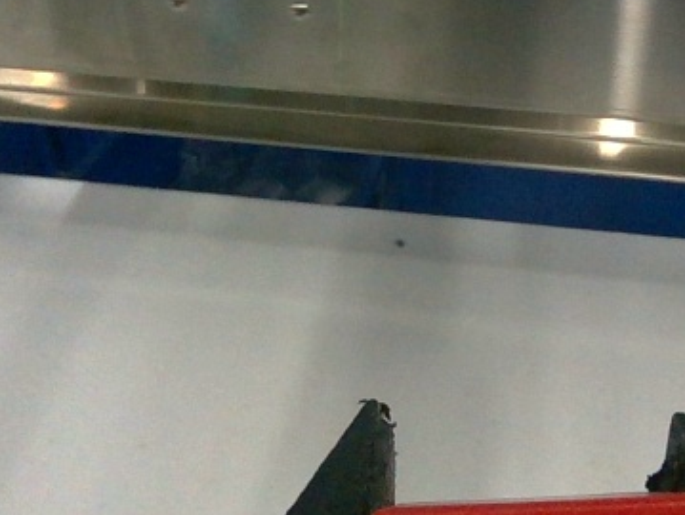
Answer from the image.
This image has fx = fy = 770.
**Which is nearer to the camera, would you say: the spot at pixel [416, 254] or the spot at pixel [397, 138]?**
the spot at pixel [397, 138]

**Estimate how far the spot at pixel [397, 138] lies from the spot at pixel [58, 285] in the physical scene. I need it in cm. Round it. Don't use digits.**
twenty-two centimetres

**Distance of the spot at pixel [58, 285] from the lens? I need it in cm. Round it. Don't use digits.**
forty-six centimetres

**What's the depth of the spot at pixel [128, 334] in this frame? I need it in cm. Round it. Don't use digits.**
forty-three centimetres

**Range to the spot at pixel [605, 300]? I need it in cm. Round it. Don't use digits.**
forty centimetres

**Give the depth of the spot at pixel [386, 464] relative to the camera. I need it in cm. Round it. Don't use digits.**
eight centimetres

